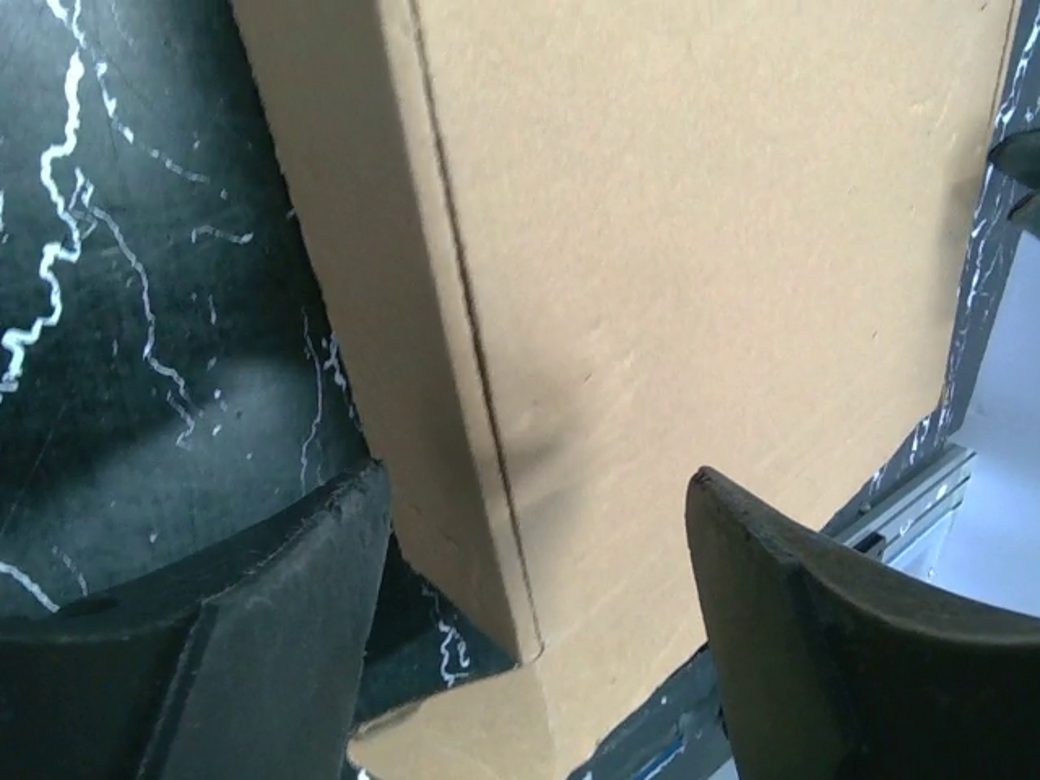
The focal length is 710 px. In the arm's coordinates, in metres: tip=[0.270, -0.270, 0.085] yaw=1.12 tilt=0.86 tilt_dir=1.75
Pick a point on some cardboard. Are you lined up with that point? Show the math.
Cardboard: pixel (632, 195)
Going straight down, the gripper lands at: (519, 471)
Gap right in the image ≈ 0.031 m
Gap up in the image ≈ 0.055 m
Image right, in the arm's axes = (cos(yaw), sin(yaw)) = (cos(1.12), sin(1.12)) = (0.436, 0.900)
Image up, in the arm's axes = (-sin(yaw), cos(yaw)) = (-0.900, 0.436)
Move = gap right · image right + gap up · image up = 0.031 · (0.436, 0.900) + 0.055 · (-0.900, 0.436) = (-0.036, 0.052) m
New position = tip + move = (0.270, -0.270) + (-0.036, 0.052) = (0.234, -0.218) m
Length of the move = √((-0.036)² + 0.052²) = 0.063 m
Lined up (within 0.02 m)? 0.063 ≥ 0.02, so no
